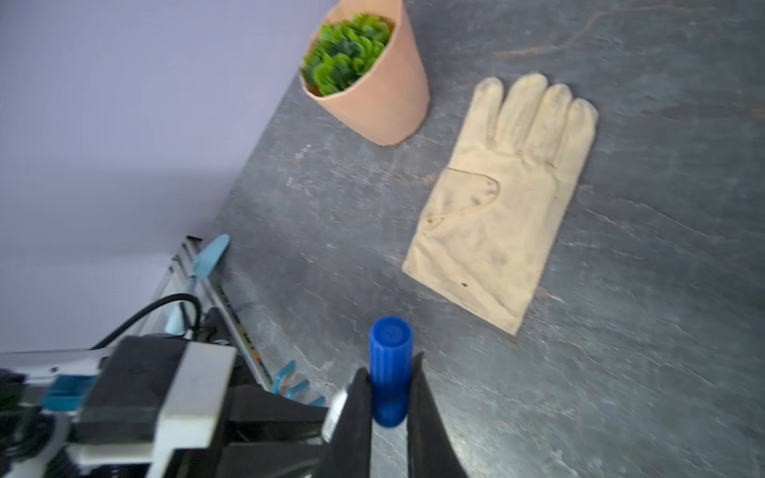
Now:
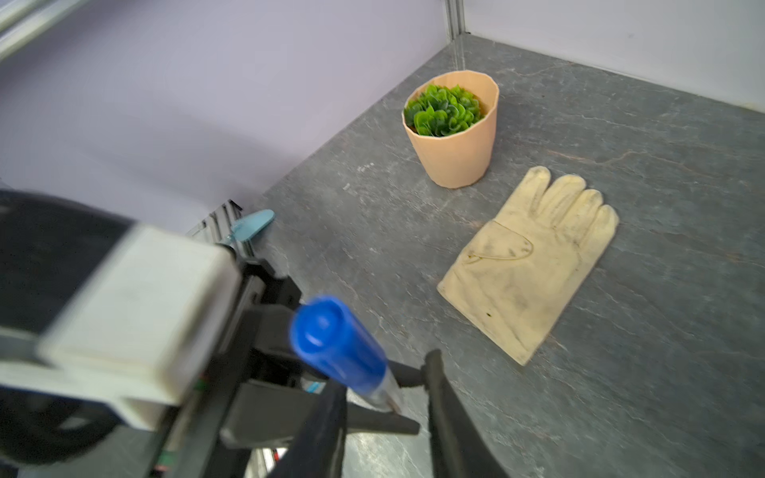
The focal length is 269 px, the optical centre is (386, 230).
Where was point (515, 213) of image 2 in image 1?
[470, 150]
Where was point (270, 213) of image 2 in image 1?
[225, 237]
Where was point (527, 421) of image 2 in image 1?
[532, 399]
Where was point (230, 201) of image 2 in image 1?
[187, 237]
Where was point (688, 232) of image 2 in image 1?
[692, 97]
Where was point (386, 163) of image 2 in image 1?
[323, 139]
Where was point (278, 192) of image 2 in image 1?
[228, 212]
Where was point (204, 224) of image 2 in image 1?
[171, 269]
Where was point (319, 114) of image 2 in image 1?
[240, 109]
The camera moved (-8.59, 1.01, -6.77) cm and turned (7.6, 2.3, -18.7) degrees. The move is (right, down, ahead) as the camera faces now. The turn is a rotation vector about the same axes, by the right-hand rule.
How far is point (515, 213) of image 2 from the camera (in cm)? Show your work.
Same point in image 1: (470, 150)
Lens distortion: small
With the camera's turn undone = (470, 150) rotated by (-7.6, -2.3, 18.7) degrees = (471, 216)
Shift in x = 471 - 515 = -44 px
Pixels from centre = 471 - 386 = 85 px
Depth = (focal length * move right - pixels from centre * move ahead) / shift = (269 * (-8.59) - 85 * (-6.77)) / (-44) = (-2310.71 - (-575.45)) / (-44) = -1735.26 / (-44) = 39.4 cm
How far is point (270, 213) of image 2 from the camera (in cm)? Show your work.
Same point in image 1: (225, 237)
Lens distortion: small
With the camera's turn undone = (225, 237) rotated by (-7.6, -2.3, 18.7) degrees = (211, 218)
Shift in x = 211 - 270 = -59 px
Pixels from centre = 211 - 386 = -175 px
Depth = (focal length * move right - pixels from centre * move ahead) / shift = (269 * (-8.59) - (-175) * (-6.77)) / (-59) = (-2310.71 - 1184.75) / (-59) = -3495.46 / (-59) = 59.2 cm
